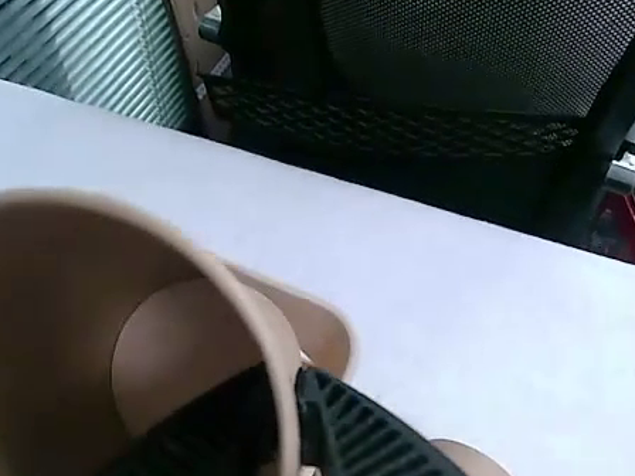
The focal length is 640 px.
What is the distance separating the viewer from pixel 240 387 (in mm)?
124

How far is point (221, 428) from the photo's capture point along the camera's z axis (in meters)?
0.110

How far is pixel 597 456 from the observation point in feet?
1.127

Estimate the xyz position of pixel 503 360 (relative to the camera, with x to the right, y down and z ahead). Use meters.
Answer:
(0.108, 0.071, 0.373)

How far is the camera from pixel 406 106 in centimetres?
61.3

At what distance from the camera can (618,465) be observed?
1.121ft

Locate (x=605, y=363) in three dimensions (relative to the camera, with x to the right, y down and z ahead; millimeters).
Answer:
(167, 73, 376)

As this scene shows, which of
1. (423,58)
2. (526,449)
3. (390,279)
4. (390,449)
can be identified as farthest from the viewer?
(423,58)

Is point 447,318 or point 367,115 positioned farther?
point 367,115

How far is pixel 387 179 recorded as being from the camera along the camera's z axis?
68.5 cm

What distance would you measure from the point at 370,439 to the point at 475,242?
333 millimetres

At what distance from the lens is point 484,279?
1.331 ft

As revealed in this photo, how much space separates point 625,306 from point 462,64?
0.853 ft

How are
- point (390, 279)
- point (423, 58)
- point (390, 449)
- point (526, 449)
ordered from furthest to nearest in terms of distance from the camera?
point (423, 58) → point (390, 279) → point (526, 449) → point (390, 449)

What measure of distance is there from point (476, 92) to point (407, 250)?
0.749ft

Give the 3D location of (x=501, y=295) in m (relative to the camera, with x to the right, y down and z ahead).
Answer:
(0.113, 0.036, 0.400)

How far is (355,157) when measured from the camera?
67.9 cm

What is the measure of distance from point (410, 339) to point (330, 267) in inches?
2.67

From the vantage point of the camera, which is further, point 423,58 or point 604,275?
point 423,58

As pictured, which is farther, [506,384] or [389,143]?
[389,143]

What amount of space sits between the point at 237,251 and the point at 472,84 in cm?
28.9

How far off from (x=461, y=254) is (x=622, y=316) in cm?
10.2

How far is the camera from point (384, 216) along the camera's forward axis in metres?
0.431
